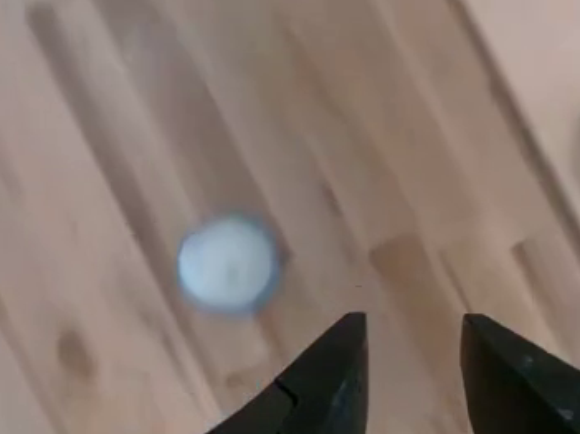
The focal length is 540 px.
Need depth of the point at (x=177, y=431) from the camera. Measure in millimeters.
Approximately 352 mm

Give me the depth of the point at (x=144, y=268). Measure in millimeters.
Approximately 369 mm

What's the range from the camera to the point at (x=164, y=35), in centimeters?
Approximately 39.2 cm

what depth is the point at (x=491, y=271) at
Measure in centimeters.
Approximately 36.0 cm

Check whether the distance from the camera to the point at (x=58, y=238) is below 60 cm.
Yep

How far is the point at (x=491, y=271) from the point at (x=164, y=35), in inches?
Approximately 11.0 in

